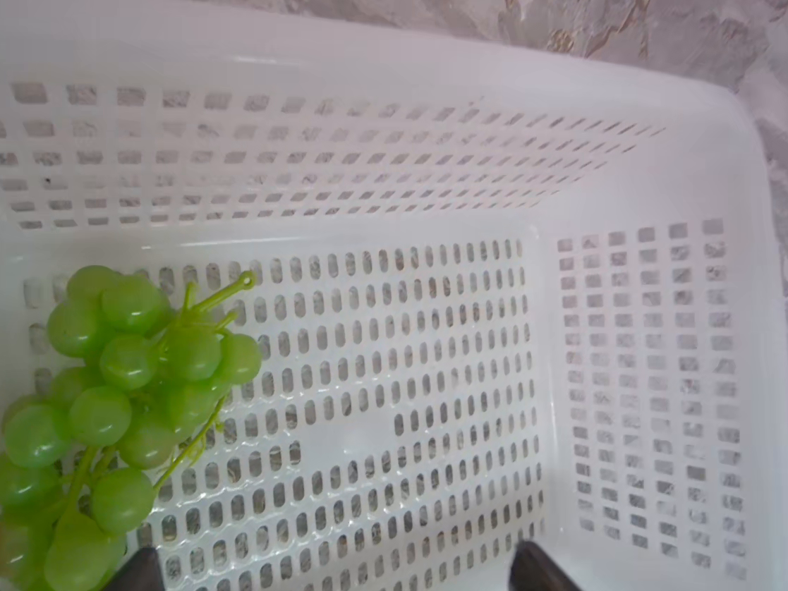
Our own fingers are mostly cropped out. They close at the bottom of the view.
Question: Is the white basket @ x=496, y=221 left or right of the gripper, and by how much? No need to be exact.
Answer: Probably 9 cm right.

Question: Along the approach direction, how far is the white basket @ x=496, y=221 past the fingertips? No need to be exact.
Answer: Roughly 20 cm.

